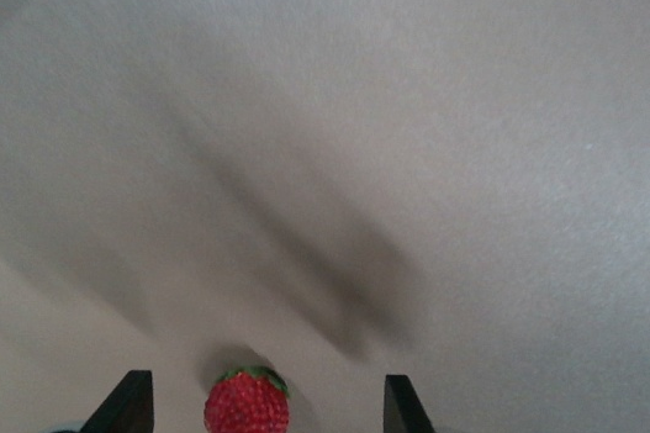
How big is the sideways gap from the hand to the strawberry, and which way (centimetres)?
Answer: 0.8 centimeters left.
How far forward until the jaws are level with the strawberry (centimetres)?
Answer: 1.0 centimeters.
